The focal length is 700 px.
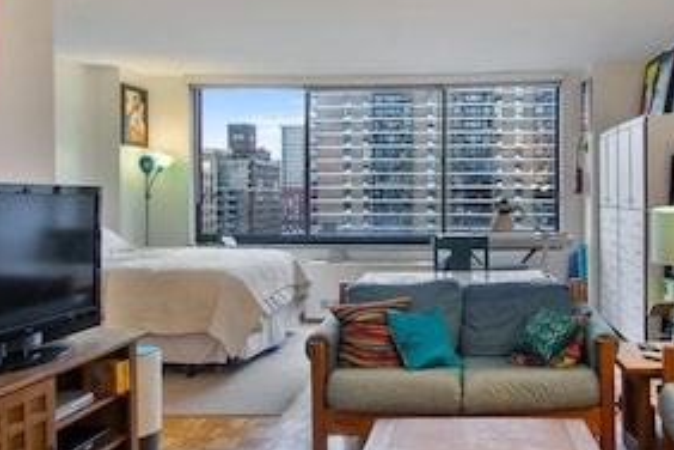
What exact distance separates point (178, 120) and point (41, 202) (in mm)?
4879

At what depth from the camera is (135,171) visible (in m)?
7.44

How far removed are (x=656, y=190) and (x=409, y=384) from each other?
247 centimetres

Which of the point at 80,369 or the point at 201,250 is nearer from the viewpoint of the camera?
the point at 80,369

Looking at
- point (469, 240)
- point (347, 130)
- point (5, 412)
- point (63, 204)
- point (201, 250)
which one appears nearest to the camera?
point (5, 412)

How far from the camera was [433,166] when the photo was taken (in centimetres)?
745

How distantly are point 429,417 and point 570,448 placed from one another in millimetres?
772

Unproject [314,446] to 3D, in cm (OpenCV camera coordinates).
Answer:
(-8, 99, 323)

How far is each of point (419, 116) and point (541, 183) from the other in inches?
58.5

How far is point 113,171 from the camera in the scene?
22.9 ft

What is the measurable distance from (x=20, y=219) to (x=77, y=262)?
1.25 ft

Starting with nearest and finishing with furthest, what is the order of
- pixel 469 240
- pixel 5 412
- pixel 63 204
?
pixel 5 412
pixel 63 204
pixel 469 240

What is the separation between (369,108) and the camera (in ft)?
24.8

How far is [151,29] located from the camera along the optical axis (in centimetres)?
535

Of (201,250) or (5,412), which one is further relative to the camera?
(201,250)

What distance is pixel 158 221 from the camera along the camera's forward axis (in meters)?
7.69

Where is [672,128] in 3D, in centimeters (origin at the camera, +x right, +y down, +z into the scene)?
(231, -66, 451)

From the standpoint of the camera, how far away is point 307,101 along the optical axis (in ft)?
25.0

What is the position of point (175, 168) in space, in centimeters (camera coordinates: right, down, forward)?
(-163, -60, 765)

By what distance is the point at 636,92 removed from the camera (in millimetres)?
6045

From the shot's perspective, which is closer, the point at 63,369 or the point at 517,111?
the point at 63,369

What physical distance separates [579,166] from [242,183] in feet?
11.7

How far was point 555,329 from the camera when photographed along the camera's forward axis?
333 centimetres
